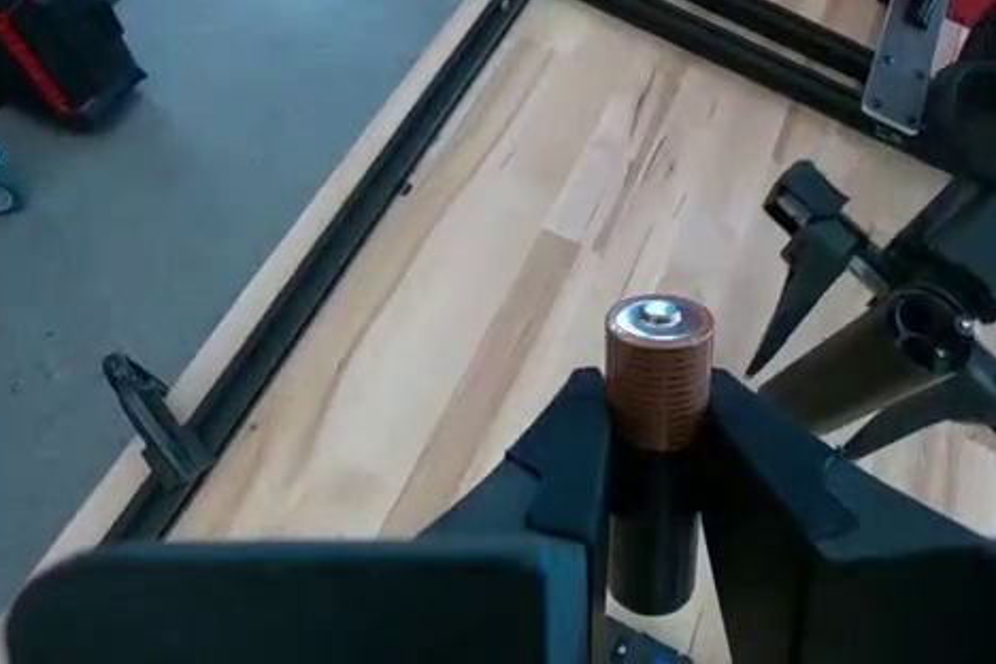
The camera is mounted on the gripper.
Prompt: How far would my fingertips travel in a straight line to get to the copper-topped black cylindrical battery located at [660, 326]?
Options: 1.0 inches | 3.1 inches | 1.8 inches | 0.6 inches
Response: 1.0 inches

